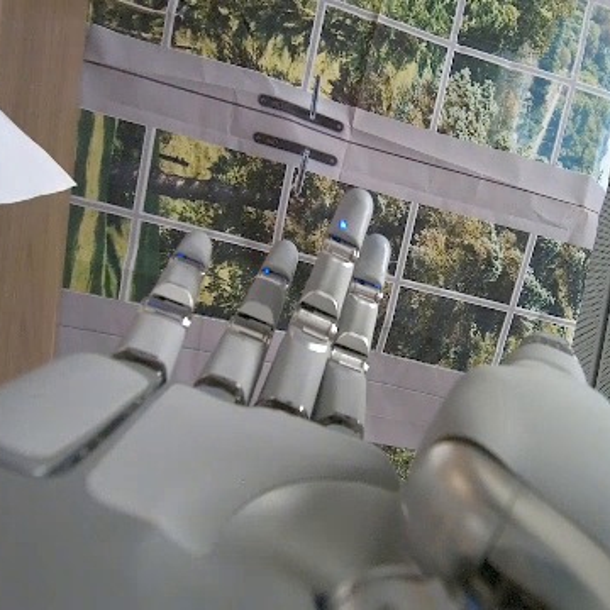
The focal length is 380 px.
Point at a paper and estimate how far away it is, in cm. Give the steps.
Location: (151, 85)
Endpoints: (85, 65), (598, 213)
Size in the image = √((598 - 85)² + (213 - 65)²) = 534 px
Actual size ≈ 77.9 cm
Distance = focal length × actual size / size in the image = 380 × 77.9 / 534 = 55.4 cm
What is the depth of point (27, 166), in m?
0.281
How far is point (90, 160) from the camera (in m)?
0.523
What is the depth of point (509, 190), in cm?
58.9
